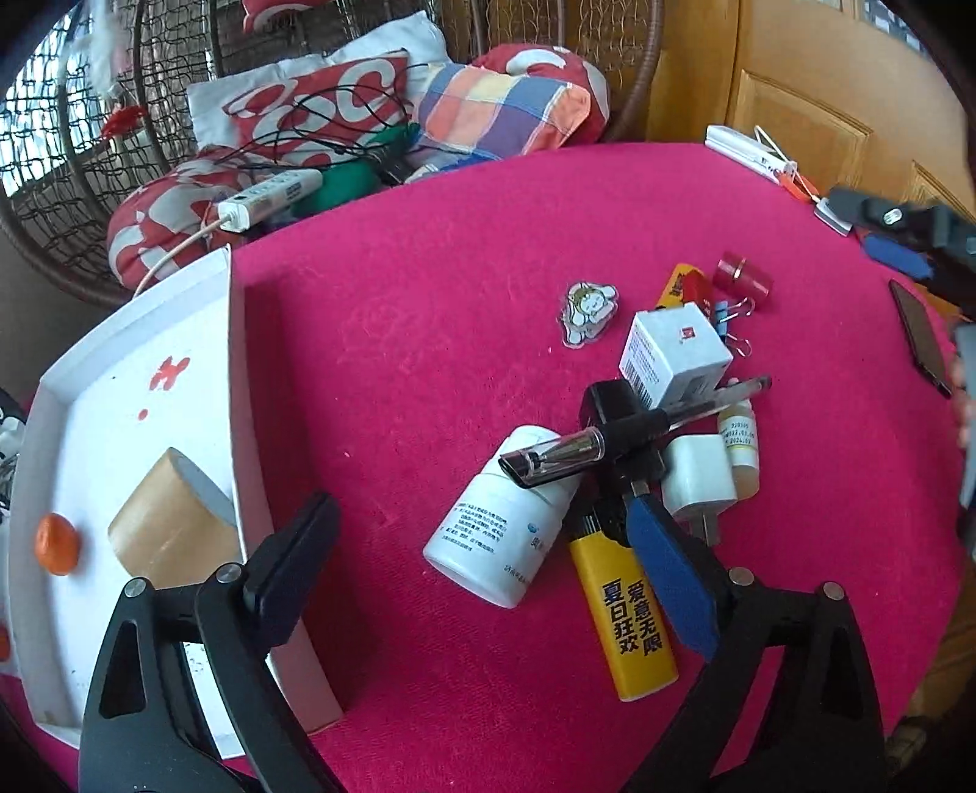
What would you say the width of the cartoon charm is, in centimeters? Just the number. 2.7
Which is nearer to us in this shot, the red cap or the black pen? black pen
